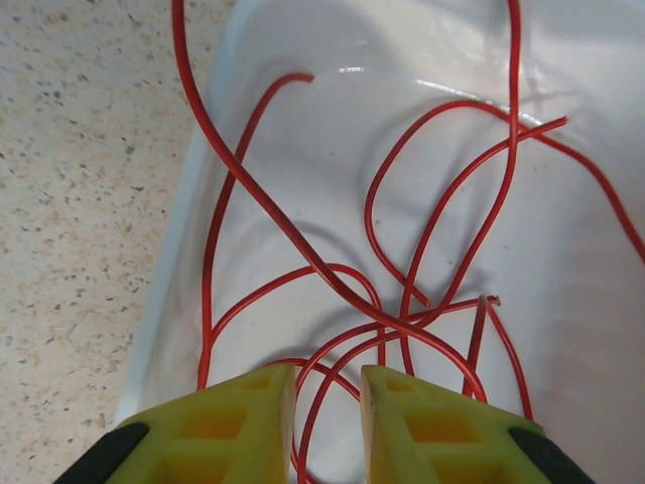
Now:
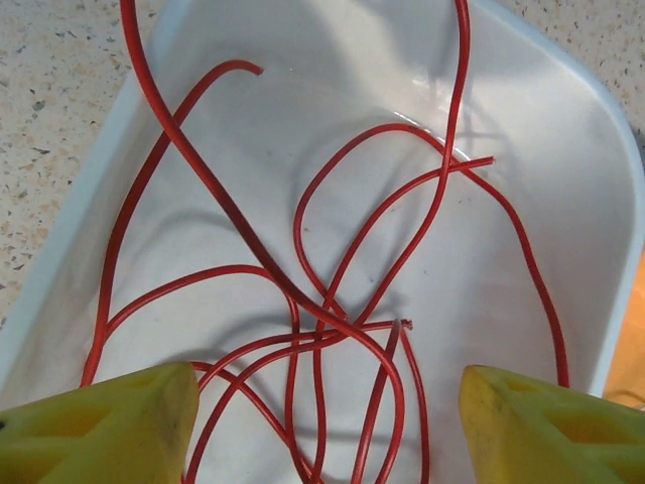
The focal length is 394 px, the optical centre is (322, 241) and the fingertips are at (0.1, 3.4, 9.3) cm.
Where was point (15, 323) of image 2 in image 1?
[141, 338]
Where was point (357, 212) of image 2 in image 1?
[426, 197]
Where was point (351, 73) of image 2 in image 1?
[401, 59]
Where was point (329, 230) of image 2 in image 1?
[400, 219]
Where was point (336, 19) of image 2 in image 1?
[378, 12]
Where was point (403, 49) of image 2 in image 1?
[453, 26]
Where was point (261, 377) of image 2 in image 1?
[353, 367]
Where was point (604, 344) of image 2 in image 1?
out of view
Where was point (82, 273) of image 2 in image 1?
[185, 291]
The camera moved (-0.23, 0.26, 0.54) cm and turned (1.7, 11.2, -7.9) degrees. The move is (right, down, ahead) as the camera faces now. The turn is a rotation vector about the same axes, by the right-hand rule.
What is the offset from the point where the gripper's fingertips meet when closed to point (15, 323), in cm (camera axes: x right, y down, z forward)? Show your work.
Same point in image 1: (141, 338)
Lens distortion: small
Without the rotation = (141, 338) rotated by (-1.7, -11.2, 7.9) degrees = (21, 328)
Parallax in x = 21 - 15 = 6 px, too small to triangulate
Estimated depth ≈ 8.3 cm
Right of the camera = (x - centre x) · depth / focal length = (15 - 322) · 8.3 / 394 = -6.5 cm
Down from the camera = (y - centre y) · depth / focal length = (323 - 241) · 8.3 / 394 = 1.7 cm
Offset = (right, down, depth) - fingertips = (-6.5, 1.7, 8.3) - (0.1, 3.4, 9.3) = (-6.6, -1.7, -1.0) cm
Between the fingers? no
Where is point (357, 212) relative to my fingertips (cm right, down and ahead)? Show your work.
Same point in image 1: (426, 197)
Lens distortion: small
Without the rotation = (426, 197) rotated by (-1.7, -11.2, 7.9) degrees = (351, 219)
Parallax in y = 219 - 212 = 7 px, too small to triangulate
Estimated depth ≈ 17.2 cm
Right of the camera = (x - centre x) · depth / focal length = (357 - 322) · 17.2 / 394 = 1.5 cm
Down from the camera = (y - centre y) · depth / focal length = (212 - 241) · 17.2 / 394 = -1.3 cm
Offset = (right, down, depth) - fingertips = (1.5, -1.3, 17.2) - (0.1, 3.4, 9.3) = (1.4, -4.7, 7.9) cm
Between the fingers? no
